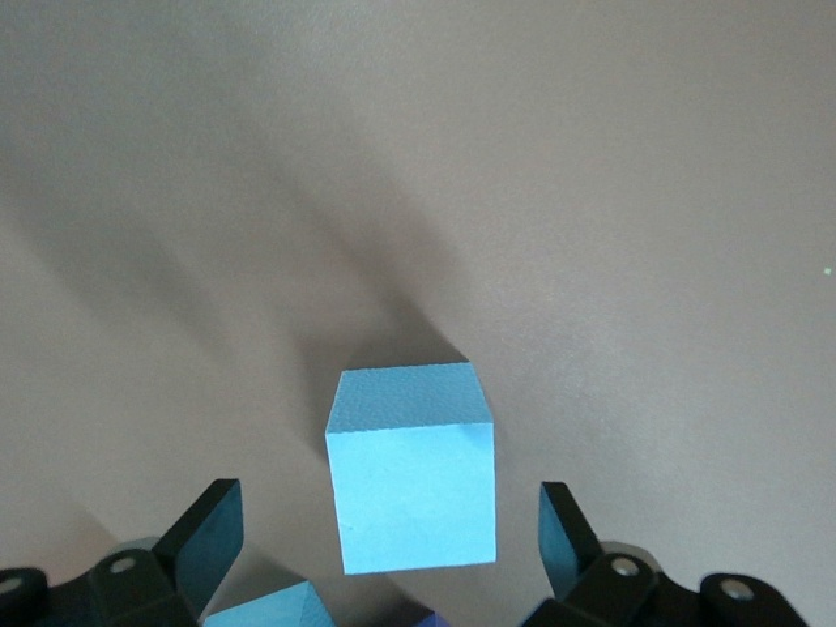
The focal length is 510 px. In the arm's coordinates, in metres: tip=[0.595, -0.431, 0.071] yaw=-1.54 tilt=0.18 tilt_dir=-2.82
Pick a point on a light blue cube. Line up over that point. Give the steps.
Light blue cube: pixel (412, 485)
Going straight down, the gripper lands at: (390, 478)
Error right in the image ≈ 0.008 m
Error up in the image ≈ -0.003 m
Image right, in the arm's axes = (cos(yaw), sin(yaw)) = (cos(-1.54), sin(-1.54)) = (0.031, -1.000)
Image up, in the arm's axes = (-sin(yaw), cos(yaw)) = (1.000, 0.031)
Move = error right × image right + error up × image up = 0.008 × (0.031, -1.000) + (-0.003) × (1.000, 0.031) = (-0.003, -0.008) m
Goal = tip + move = (0.595, -0.431) + (-0.003, -0.008) = (0.592, -0.439) m
Length of the move = √((-0.003)² + (-0.008)²) = 0.009 m
Lined up before moving (within 0.02 m)? 0.009 < 0.02, so yes
